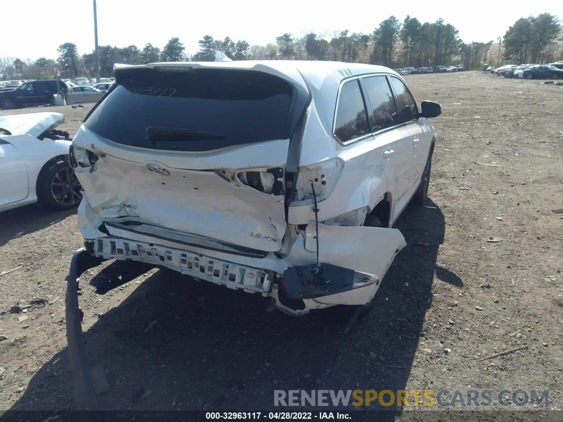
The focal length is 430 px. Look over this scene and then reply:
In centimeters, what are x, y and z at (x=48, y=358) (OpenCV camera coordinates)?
(-166, 106, 308)

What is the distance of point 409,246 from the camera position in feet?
15.8

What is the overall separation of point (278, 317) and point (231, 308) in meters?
0.42

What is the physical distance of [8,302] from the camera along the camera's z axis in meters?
3.84

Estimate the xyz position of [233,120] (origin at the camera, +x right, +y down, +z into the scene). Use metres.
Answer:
(-0.30, -0.57, 2.69)

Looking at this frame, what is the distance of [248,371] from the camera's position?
2.93m

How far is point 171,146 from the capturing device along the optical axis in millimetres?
2744

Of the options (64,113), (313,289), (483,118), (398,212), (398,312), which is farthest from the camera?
(64,113)

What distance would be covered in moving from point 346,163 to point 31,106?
1375 inches

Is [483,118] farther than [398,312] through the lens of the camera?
Yes

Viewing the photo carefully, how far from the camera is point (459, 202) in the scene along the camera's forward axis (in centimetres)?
632

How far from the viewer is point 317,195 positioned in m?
2.59

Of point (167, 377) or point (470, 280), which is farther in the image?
point (470, 280)

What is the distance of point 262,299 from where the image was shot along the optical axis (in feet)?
12.0

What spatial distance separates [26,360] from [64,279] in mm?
1240

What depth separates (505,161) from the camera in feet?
28.2

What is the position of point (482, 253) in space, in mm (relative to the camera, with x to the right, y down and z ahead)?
(2189, 458, 4699)

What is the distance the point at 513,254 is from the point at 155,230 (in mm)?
3736

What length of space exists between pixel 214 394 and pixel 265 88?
196cm

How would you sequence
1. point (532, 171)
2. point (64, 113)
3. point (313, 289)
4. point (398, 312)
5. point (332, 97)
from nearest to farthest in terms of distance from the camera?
1. point (313, 289)
2. point (332, 97)
3. point (398, 312)
4. point (532, 171)
5. point (64, 113)

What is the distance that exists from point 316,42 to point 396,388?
273 feet

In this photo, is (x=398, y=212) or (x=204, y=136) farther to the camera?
(x=398, y=212)

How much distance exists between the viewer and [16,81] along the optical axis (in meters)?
51.2
